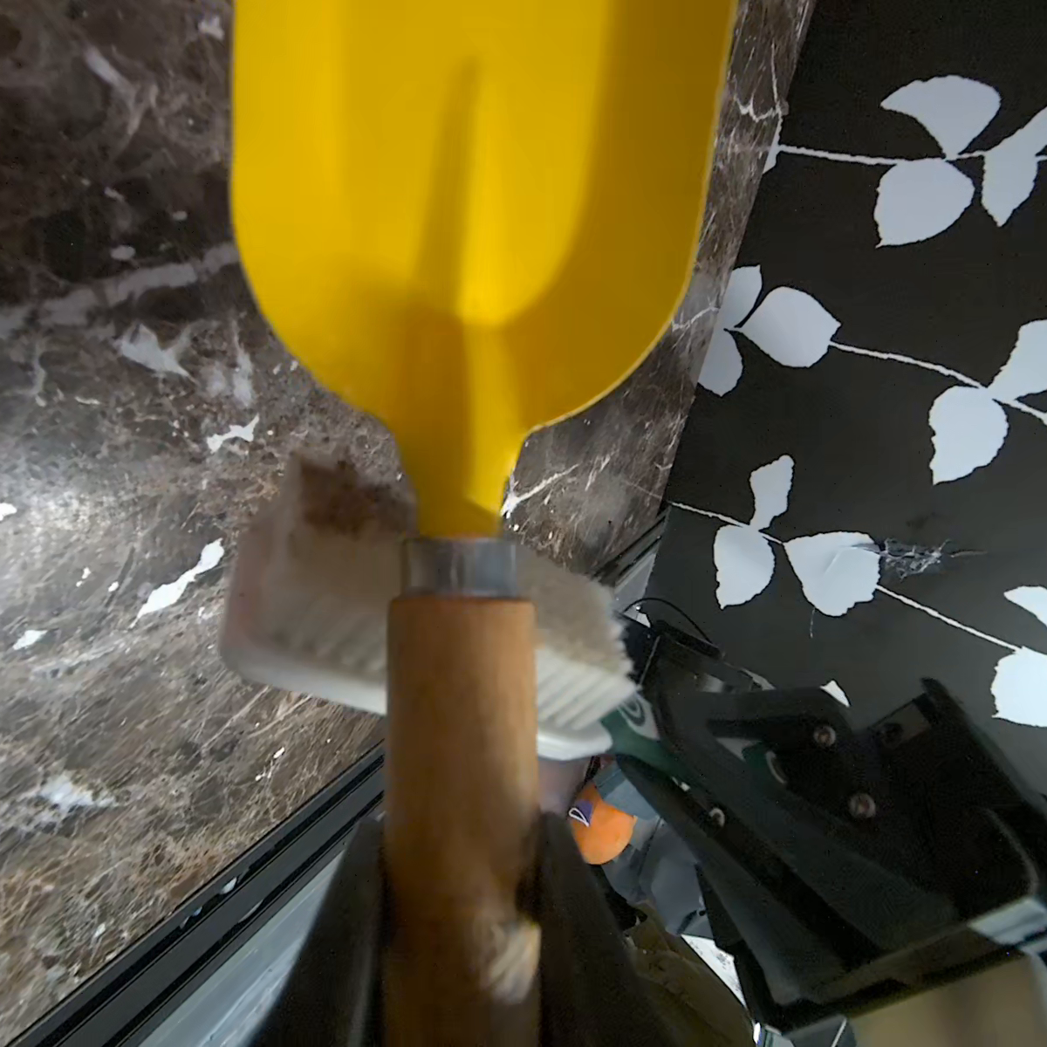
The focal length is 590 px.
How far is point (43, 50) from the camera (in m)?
0.11
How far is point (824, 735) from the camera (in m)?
0.18
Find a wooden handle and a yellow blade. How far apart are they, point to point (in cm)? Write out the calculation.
Wooden handle: at (458, 979), depth ≈ 7.0 cm
Yellow blade: at (475, 150), depth ≈ 8.9 cm
Offset across the image ≈ 10.3 cm
Depth offset = 8.9 − 7.0 = 1.9 cm
Straight-line distance = √(offset across the image² + depth offset²) = √(10.3² + 1.9²) = 10.5 cm
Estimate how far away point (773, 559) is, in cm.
74.0
